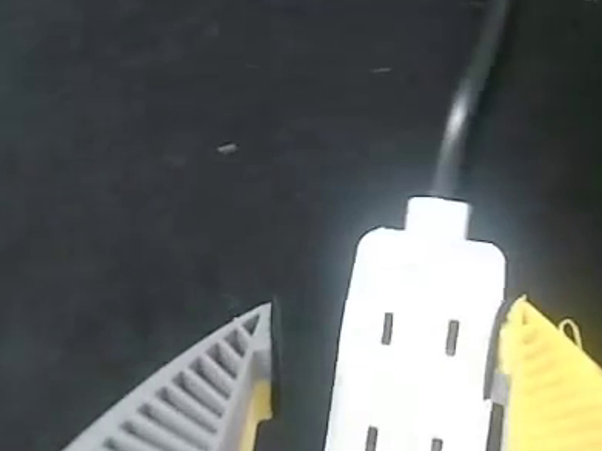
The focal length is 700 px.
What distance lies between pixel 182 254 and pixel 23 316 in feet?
0.109

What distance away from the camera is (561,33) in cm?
15.0

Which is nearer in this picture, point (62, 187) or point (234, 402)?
point (234, 402)

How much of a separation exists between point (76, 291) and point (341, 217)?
56 mm

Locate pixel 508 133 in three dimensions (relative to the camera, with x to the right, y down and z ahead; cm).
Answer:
(4.5, -2.0, 14.9)

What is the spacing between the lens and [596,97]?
14.9 centimetres

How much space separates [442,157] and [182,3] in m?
0.063

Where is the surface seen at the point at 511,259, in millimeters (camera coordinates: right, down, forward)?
(45, 7, 148)

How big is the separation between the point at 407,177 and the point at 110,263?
0.209 ft

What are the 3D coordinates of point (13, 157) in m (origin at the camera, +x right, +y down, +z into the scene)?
(-0.058, -0.014, 0.146)

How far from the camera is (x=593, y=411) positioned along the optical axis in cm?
9.5

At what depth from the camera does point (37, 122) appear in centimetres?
14.7

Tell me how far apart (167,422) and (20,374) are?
61 mm

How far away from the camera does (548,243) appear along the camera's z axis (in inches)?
5.82

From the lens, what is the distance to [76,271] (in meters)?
0.145

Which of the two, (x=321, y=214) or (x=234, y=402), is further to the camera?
(x=321, y=214)

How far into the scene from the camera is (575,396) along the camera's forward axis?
3.89 inches

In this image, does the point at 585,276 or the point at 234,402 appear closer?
the point at 234,402

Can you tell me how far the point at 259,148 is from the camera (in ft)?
0.484

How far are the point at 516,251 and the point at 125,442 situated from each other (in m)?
0.091

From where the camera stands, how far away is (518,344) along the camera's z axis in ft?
0.370
